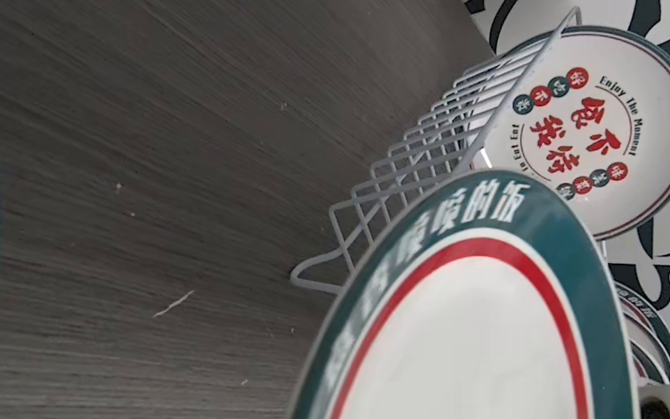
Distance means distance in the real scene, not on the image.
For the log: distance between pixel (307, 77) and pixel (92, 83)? 14 centimeters
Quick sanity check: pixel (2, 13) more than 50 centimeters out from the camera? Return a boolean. False
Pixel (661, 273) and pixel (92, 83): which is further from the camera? Pixel (661, 273)
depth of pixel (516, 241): 18 centimeters
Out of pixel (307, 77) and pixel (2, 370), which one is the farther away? Pixel (307, 77)
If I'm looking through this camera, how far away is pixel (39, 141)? 22 centimeters
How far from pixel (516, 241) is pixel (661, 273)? 76 centimeters
